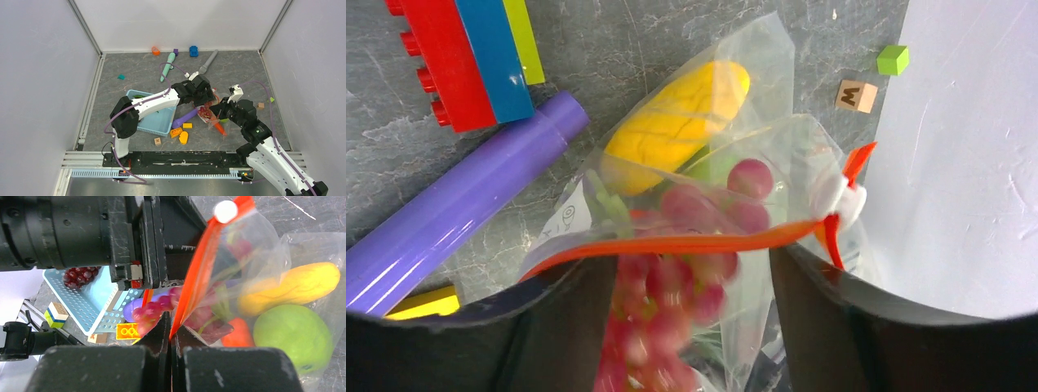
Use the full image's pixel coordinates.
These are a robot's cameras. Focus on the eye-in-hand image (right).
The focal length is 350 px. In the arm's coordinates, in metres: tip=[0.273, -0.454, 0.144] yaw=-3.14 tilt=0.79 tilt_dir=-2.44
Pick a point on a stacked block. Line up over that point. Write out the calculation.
Stacked block: at (468, 56)
Going straight down, the gripper lands at: (581, 166)
Error right in the picture ≈ -0.055 m
Error up in the picture ≈ 0.072 m
Picture right, in the arm's axes = (cos(yaw), sin(yaw)) = (cos(-3.14), sin(-3.14)) = (-1.000, -0.002)
Picture up, in the arm's axes = (-sin(yaw), cos(yaw)) = (0.002, -1.000)
Move = error right * picture right + error up * picture up = -0.055 * (-1.000, -0.002) + 0.072 * (0.002, -1.000) = (0.055, -0.072) m
Goal = tip + move = (0.273, -0.454) + (0.055, -0.072) = (0.328, -0.526) m
Length of the move = sqrt(0.055^2 + (-0.072)^2) = 0.091 m
Lined up before the move (within 0.02 m)? 0.091 >= 0.02, so no
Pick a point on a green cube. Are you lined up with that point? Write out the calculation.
Green cube: at (892, 60)
Going straight down, the gripper lands at: (581, 166)
Error right in the picture ≈ 0.373 m
Error up in the picture ≈ 0.060 m
Picture right, in the arm's axes = (cos(yaw), sin(yaw)) = (cos(-3.14), sin(-3.14)) = (-1.000, -0.002)
Picture up, in the arm's axes = (-sin(yaw), cos(yaw)) = (0.002, -1.000)
Move = error right * picture right + error up * picture up = 0.373 * (-1.000, -0.002) + 0.060 * (0.002, -1.000) = (-0.373, -0.061) m
Goal = tip + move = (0.273, -0.454) + (-0.373, -0.061) = (-0.100, -0.515) m
Length of the move = sqrt((-0.373)^2 + (-0.061)^2) = 0.378 m
Lined up (within 0.02 m)? 0.378 >= 0.02, so no
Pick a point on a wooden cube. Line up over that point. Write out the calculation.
Wooden cube: at (855, 95)
Going straight down, the gripper lands at: (581, 166)
Error right in the picture ≈ 0.302 m
Error up in the picture ≈ 0.026 m
Picture right, in the arm's axes = (cos(yaw), sin(yaw)) = (cos(-3.14), sin(-3.14)) = (-1.000, -0.002)
Picture up, in the arm's axes = (-sin(yaw), cos(yaw)) = (0.002, -1.000)
Move = error right * picture right + error up * picture up = 0.302 * (-1.000, -0.002) + 0.026 * (0.002, -1.000) = (-0.302, -0.027) m
Goal = tip + move = (0.273, -0.454) + (-0.302, -0.027) = (-0.029, -0.481) m
Length of the move = sqrt((-0.302)^2 + (-0.027)^2) = 0.303 m
Lined up before the move (within 0.02 m)? 0.303 >= 0.02, so no
